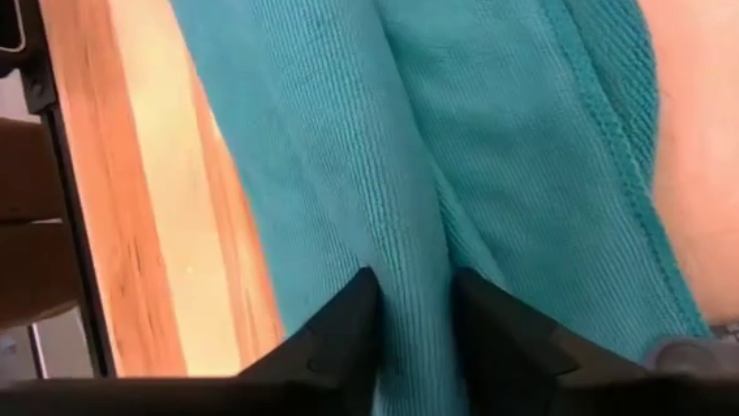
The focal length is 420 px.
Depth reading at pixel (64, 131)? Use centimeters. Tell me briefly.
Approximately 21.2 centimeters.
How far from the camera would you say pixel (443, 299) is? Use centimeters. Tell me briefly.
The camera is 9.7 centimeters from pixel (443, 299).
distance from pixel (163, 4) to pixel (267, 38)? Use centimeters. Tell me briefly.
About 8.4 centimeters, straight-line.
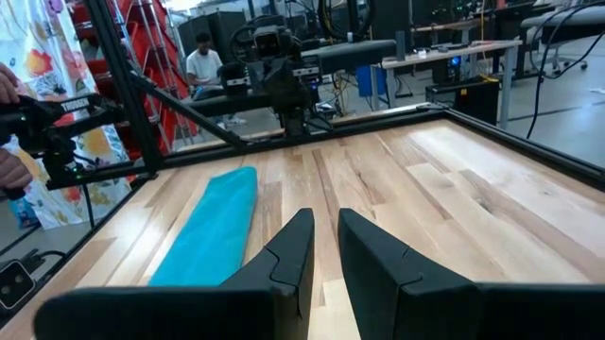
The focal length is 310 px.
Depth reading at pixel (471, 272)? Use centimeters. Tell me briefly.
Approximately 30.6 centimeters.
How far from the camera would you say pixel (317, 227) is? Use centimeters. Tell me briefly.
The camera is 43.9 centimeters from pixel (317, 227).
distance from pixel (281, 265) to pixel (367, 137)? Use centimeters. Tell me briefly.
About 76.8 centimeters, straight-line.
